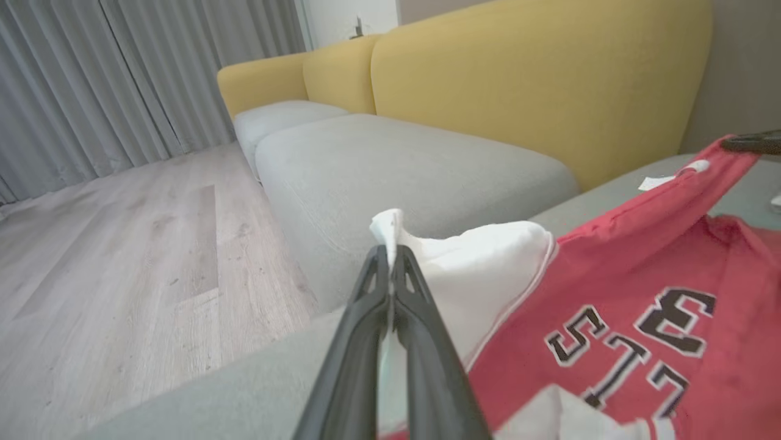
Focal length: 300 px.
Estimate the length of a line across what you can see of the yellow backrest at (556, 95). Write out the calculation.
Real size ≈ 111.4 cm
Endpoints: (374, 95), (695, 95)
Size in the image = 695 - 374 = 321 px
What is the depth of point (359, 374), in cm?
6.2
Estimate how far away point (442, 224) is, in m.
0.486
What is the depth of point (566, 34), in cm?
59.3
